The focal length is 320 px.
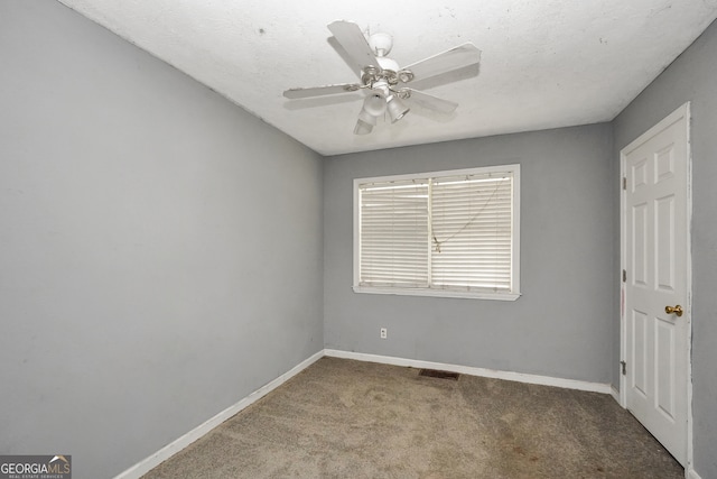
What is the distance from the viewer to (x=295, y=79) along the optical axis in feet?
7.54

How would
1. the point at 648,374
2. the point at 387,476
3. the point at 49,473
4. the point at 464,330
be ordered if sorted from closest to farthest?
the point at 49,473 < the point at 387,476 < the point at 648,374 < the point at 464,330

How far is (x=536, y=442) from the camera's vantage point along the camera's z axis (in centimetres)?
229

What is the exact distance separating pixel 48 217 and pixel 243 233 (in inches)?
52.7

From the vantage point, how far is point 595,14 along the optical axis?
1654mm

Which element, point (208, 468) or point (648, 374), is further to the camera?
point (648, 374)

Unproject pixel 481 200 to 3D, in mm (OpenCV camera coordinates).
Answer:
(1323, -423, 3477)

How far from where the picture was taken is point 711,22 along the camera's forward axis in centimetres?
172

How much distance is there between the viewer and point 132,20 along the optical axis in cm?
172

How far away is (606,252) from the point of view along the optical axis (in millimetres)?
3049

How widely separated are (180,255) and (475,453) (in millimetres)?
2404

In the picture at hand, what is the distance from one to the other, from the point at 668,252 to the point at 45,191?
3.63 m

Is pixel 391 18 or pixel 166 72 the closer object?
pixel 391 18

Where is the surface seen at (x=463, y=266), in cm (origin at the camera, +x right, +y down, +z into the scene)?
(115, 30, 355)

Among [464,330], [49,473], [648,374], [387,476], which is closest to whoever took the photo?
[49,473]

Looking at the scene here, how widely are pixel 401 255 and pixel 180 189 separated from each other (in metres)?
2.43

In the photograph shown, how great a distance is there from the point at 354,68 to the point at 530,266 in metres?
2.61

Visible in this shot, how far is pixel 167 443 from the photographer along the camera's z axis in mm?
2094

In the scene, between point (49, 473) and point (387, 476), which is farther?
point (387, 476)

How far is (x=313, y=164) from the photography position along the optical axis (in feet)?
12.8

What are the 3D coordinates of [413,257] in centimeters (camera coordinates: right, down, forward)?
(65, 21, 378)

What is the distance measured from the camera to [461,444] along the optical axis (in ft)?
7.43

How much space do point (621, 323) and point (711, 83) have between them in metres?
1.94
